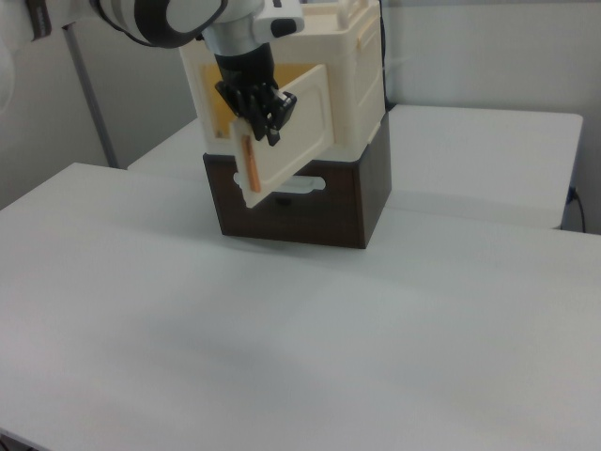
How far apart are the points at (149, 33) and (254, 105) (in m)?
0.224
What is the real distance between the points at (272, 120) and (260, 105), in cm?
3.6
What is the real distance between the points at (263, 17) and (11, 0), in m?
0.275
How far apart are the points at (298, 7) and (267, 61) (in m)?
0.079
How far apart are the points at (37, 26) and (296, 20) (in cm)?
29.7
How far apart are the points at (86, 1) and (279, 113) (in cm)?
27.7
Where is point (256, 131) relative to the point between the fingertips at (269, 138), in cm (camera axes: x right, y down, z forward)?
-1.8, -1.0, -1.3
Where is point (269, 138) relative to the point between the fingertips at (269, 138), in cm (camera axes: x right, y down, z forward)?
0.3, 0.4, -2.5
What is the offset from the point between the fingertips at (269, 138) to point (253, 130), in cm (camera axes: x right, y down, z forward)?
-2.4, -1.1, -1.4
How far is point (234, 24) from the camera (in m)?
0.683
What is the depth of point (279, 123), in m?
0.814
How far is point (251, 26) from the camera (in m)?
0.695
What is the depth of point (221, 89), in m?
0.838
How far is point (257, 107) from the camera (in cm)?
80.7
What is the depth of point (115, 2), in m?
0.611
